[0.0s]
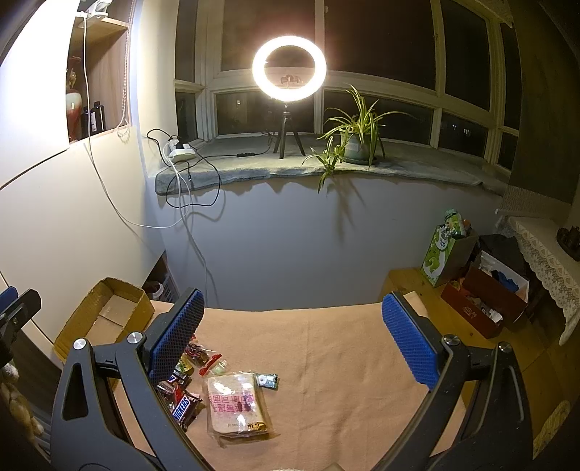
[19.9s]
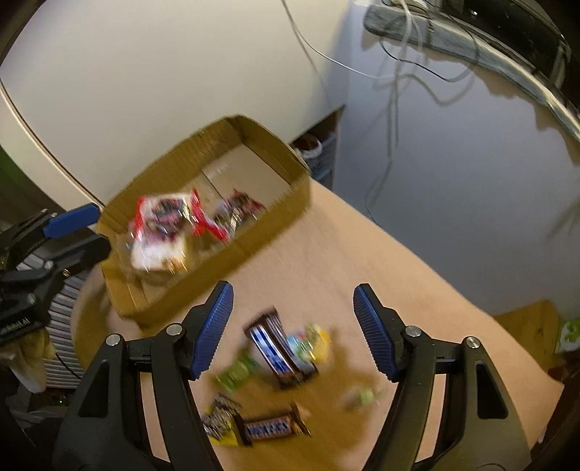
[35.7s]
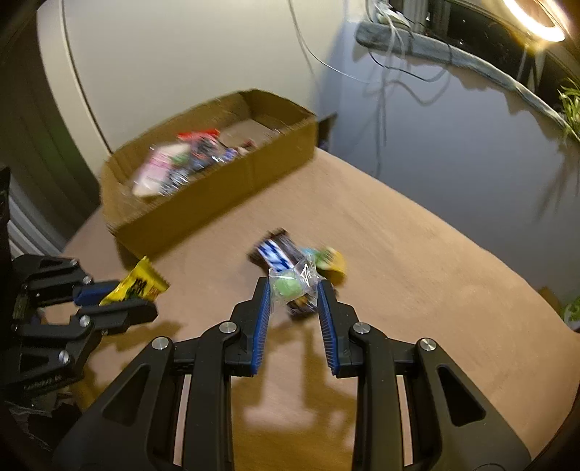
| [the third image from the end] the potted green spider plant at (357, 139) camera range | 635 mm |
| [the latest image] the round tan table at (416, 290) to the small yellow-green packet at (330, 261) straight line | 87 mm |
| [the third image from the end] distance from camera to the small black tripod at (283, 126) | 735 mm |
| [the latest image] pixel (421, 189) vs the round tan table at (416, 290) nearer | The round tan table at (416, 290) |
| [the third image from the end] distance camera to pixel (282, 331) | 395 mm |
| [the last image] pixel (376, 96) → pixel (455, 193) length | 354 mm |
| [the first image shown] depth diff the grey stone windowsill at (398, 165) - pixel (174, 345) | 642 mm |
